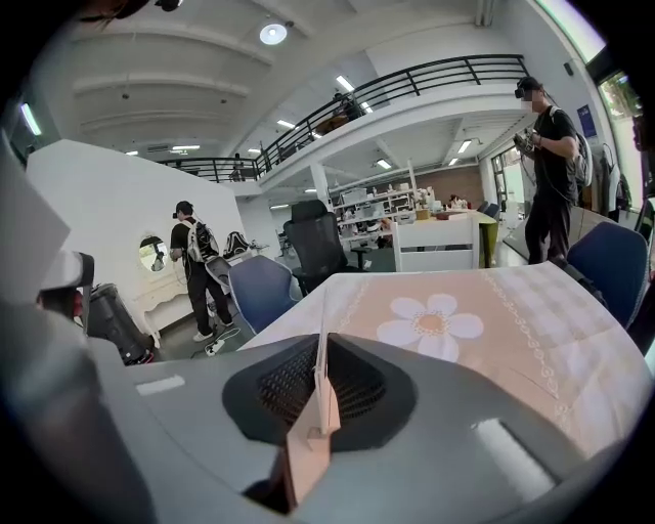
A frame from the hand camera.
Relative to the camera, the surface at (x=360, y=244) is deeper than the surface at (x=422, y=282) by 3.90 meters.
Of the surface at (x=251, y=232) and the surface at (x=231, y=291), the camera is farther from the surface at (x=251, y=232).
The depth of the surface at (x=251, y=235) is 5.50 meters.
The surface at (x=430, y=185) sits 5.32 meters from the camera.
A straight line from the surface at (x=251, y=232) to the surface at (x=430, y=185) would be 7.41 meters long.
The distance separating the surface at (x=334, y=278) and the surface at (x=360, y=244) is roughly 3.87 meters.
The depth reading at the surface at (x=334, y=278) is 0.53 meters.
